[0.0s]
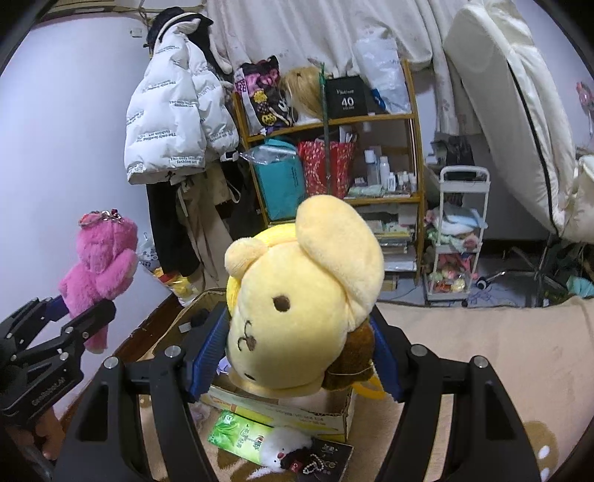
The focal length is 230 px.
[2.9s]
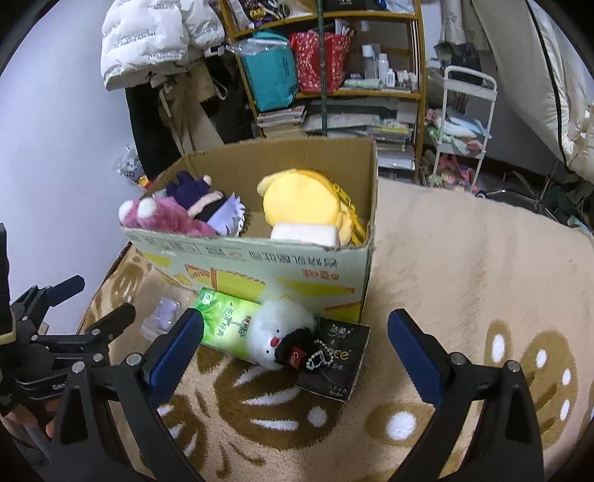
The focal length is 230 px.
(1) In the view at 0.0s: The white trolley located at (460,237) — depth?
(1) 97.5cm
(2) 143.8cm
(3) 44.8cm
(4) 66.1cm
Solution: 4
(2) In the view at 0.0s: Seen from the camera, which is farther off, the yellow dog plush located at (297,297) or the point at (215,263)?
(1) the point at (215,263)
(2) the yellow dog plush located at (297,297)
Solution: 1
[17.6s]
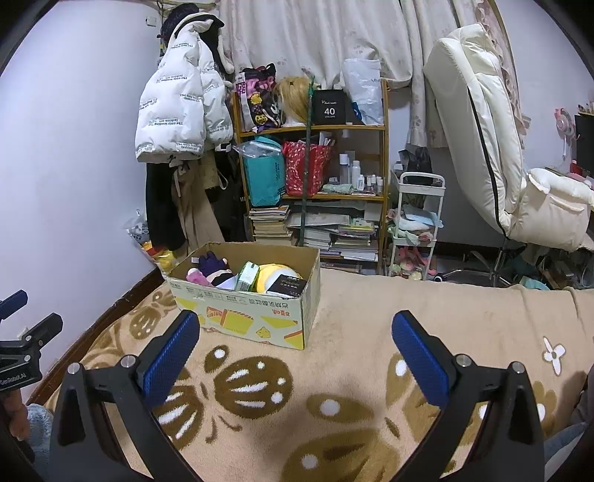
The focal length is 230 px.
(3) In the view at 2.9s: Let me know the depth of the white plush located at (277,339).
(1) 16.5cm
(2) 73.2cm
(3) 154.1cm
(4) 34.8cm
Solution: 1
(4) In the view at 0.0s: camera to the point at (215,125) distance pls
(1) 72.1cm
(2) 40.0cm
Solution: 1
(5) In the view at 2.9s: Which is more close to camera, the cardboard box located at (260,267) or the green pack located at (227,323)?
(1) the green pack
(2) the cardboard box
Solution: 2
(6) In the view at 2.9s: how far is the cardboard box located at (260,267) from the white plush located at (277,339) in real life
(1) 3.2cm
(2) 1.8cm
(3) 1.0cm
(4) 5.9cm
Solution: 4
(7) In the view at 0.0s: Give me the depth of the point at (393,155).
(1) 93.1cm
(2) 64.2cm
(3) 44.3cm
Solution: 1
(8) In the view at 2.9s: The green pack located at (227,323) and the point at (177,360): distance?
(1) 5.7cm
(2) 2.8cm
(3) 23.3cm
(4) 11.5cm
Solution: 4
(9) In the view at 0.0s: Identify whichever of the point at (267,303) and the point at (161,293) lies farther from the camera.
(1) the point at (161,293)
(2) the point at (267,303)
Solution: 1
